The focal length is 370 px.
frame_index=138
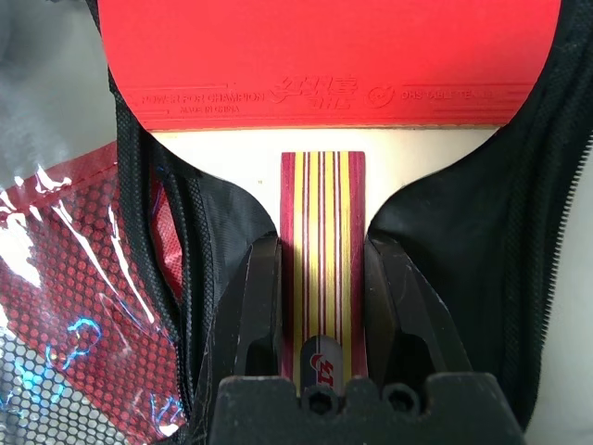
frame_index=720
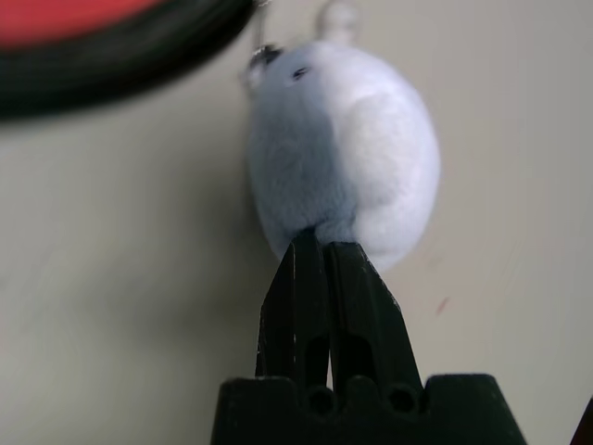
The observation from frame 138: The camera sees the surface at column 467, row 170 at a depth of 4.9 inches.
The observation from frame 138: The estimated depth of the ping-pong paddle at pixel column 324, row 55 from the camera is 4.3 inches.
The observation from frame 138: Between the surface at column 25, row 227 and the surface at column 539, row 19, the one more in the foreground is the surface at column 539, row 19.
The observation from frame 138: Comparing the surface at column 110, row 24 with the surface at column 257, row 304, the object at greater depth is the surface at column 110, row 24.
